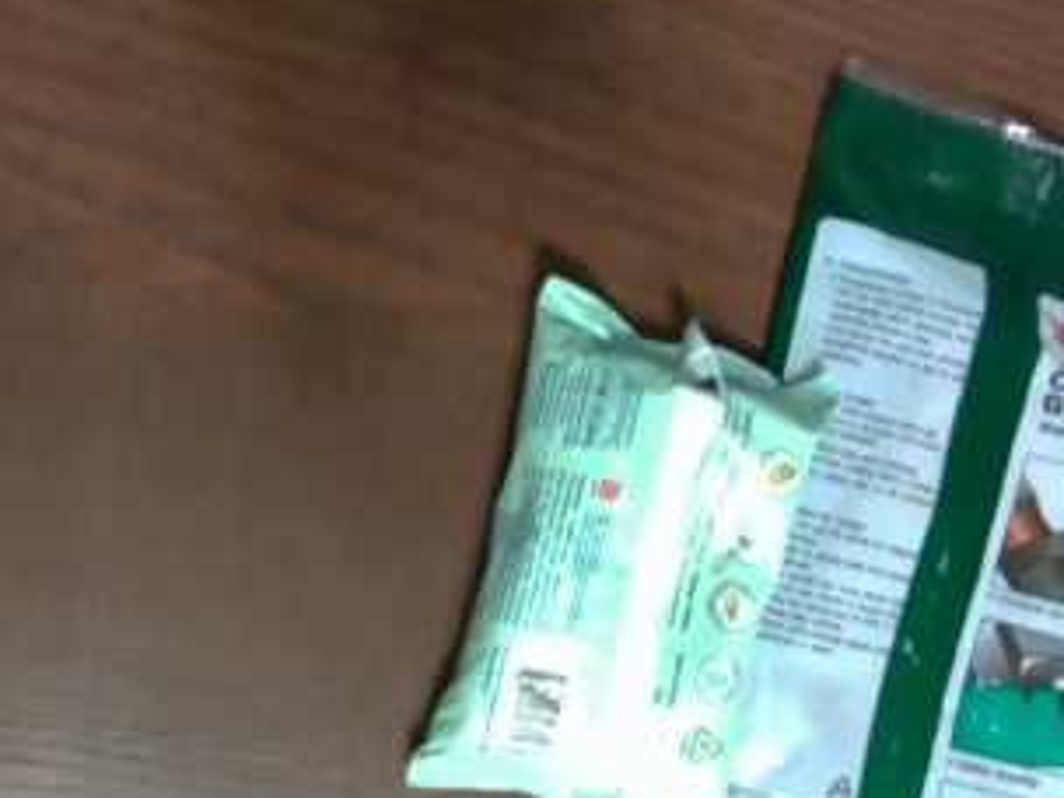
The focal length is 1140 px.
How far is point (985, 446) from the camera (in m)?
0.318
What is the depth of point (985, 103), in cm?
33.2
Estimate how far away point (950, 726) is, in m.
0.318
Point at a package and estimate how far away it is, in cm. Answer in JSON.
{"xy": [663, 446], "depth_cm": 27.7}
